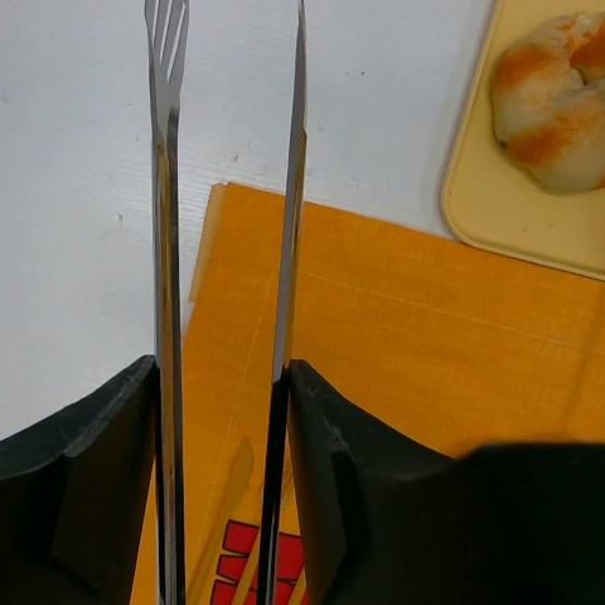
Which direction on screen, down or up, brings the yellow tray at 475,214 to the bread at 570,102?
(a) down (b) up
Answer:
(b) up
To get to the yellow tray at 475,214, must the bread at 570,102 move right or left in the picture?
(a) left (b) right
Answer:
(a) left
